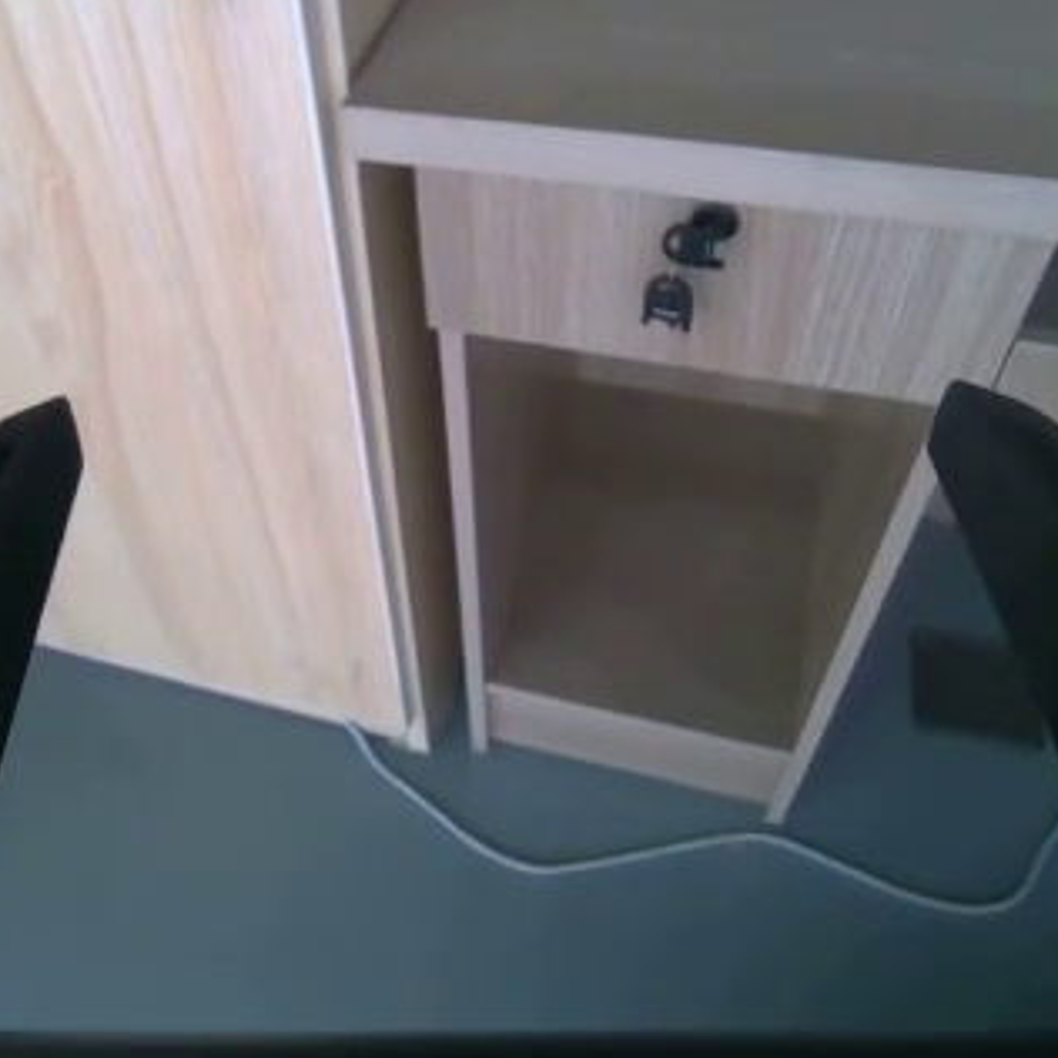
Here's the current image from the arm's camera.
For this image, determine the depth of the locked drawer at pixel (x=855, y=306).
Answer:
Approximately 53.3 centimetres.
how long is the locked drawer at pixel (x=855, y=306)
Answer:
Approximately 28.6 centimetres.
